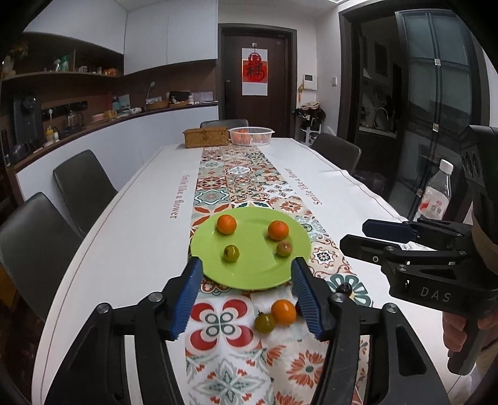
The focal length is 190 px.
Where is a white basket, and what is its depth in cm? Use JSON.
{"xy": [242, 135], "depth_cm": 99.1}
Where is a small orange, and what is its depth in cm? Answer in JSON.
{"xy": [277, 230], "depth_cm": 35.3}
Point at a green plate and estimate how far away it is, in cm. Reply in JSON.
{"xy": [260, 269], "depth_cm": 30.6}
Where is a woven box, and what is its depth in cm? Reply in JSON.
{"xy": [217, 135], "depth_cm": 100.7}
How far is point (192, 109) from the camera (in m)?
1.710
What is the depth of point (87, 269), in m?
0.282
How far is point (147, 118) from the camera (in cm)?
164.0
